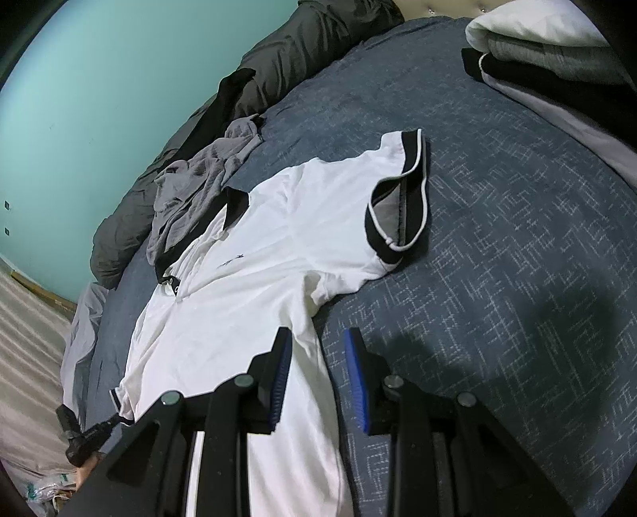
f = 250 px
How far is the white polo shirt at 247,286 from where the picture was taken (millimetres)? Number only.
261

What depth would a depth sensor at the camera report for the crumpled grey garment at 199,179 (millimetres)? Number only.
563

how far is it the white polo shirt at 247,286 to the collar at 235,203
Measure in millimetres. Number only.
185

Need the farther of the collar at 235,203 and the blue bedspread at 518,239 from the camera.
collar

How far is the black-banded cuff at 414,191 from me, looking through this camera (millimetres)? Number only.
187

